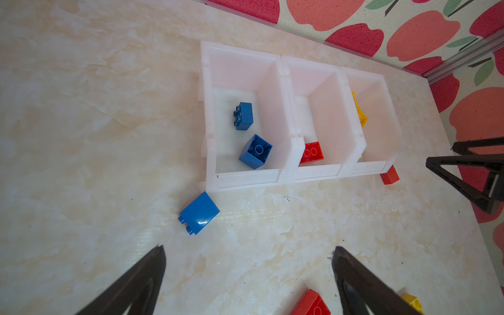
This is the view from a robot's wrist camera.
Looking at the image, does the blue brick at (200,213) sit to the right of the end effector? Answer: No
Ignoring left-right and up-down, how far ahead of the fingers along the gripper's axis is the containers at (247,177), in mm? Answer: About 142 mm
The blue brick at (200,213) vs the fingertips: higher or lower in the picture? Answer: Higher
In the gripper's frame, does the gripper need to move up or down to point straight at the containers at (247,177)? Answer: Down
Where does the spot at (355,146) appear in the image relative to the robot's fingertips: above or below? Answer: Above
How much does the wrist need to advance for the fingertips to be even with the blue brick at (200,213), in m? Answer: About 0.104 m
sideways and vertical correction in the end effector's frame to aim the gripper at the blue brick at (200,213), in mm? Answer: Left: 58 mm and down: 72 mm
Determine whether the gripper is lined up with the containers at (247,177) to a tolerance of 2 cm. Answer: No
